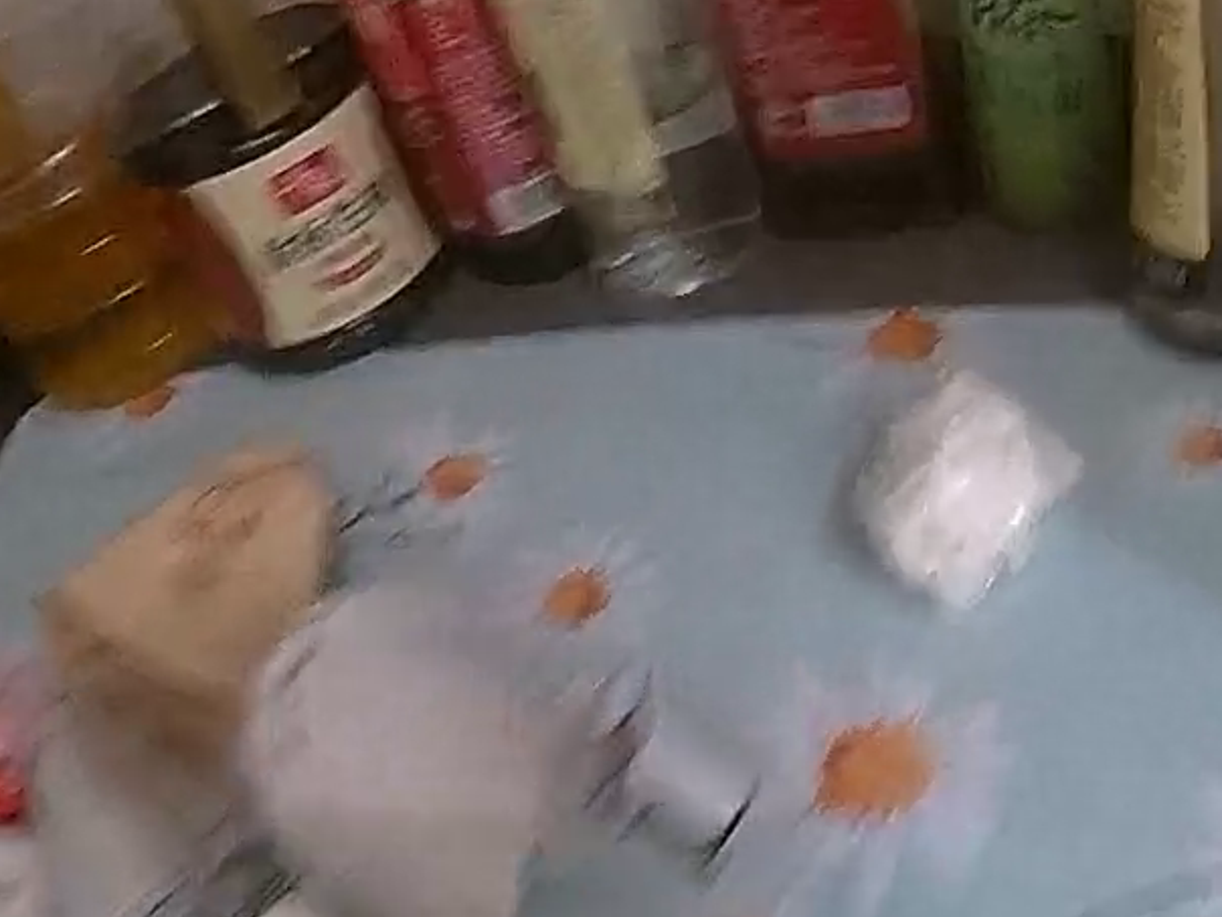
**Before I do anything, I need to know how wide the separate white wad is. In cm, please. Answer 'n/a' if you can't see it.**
4.7

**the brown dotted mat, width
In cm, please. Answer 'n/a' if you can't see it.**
n/a

